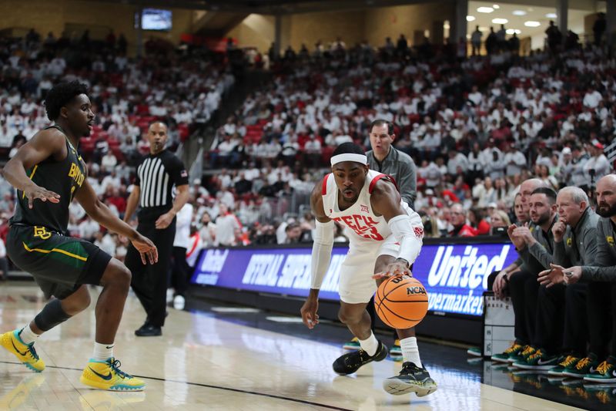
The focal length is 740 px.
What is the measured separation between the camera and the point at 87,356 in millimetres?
6609

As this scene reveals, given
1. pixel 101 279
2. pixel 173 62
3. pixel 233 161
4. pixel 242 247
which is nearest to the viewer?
pixel 101 279

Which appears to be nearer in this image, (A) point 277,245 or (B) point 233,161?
(A) point 277,245

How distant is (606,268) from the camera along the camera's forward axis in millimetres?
5613

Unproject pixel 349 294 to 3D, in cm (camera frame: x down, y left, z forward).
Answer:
(68, -32, 562)

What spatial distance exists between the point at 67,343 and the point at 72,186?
288 centimetres

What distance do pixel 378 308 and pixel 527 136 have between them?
15.8m

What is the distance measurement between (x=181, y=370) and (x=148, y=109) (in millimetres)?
23901

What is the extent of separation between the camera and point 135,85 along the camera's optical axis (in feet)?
101

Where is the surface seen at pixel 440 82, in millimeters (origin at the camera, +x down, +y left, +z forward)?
(-4392, -4737, 26594)

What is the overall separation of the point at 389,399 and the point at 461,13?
93.1 feet

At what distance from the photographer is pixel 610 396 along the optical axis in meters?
5.04

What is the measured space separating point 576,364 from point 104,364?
3.62 metres

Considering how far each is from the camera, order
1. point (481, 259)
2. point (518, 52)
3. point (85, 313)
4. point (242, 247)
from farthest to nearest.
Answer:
point (518, 52) > point (242, 247) > point (85, 313) > point (481, 259)

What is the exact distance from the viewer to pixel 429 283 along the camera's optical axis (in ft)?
27.9

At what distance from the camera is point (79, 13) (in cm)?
3541

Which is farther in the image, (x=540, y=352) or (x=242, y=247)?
(x=242, y=247)

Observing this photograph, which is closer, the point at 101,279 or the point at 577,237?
the point at 101,279

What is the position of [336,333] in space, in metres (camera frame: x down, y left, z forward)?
(1.56, -0.34, 9.05)

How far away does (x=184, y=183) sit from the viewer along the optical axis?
843 cm

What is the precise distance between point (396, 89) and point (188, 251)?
13801mm

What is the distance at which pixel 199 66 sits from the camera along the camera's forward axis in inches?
1312

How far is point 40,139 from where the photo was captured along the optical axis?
486cm
